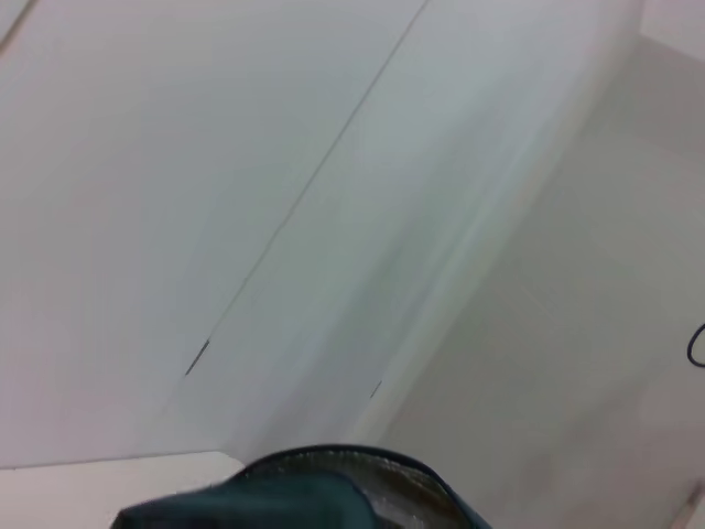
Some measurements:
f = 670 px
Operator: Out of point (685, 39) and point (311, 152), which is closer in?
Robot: Point (311, 152).
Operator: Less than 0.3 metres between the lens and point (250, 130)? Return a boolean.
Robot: False
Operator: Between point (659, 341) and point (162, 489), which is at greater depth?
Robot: Point (659, 341).
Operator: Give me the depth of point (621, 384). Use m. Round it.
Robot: About 1.6 metres.
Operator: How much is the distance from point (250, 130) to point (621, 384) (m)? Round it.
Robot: About 1.3 metres.
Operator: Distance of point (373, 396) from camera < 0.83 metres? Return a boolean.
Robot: False
